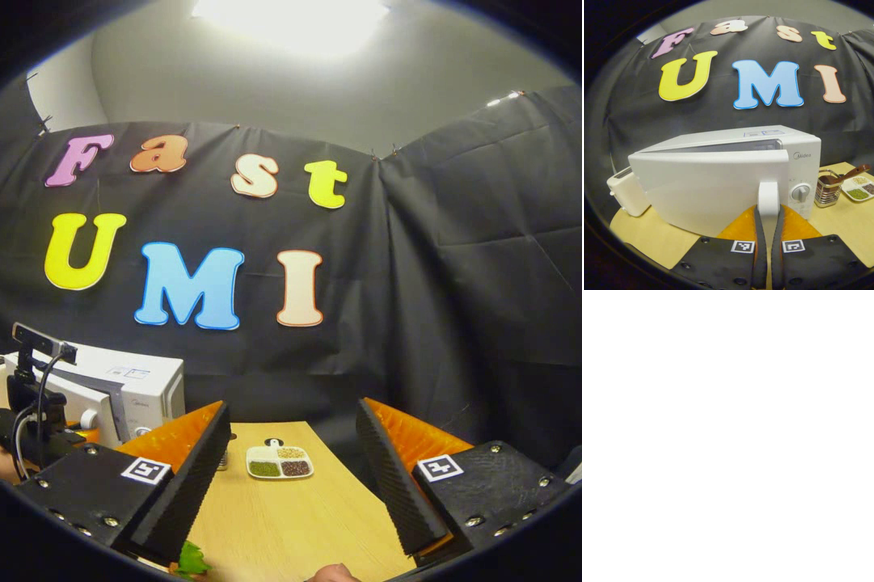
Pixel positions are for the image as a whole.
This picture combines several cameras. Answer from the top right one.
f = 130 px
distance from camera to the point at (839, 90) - 50.6 centimeters
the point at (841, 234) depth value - 15.5 centimeters
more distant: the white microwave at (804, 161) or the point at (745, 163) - the white microwave at (804, 161)
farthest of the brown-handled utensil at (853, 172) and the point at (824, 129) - the point at (824, 129)
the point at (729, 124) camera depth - 62.6 centimeters
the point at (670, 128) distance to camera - 63.7 centimeters
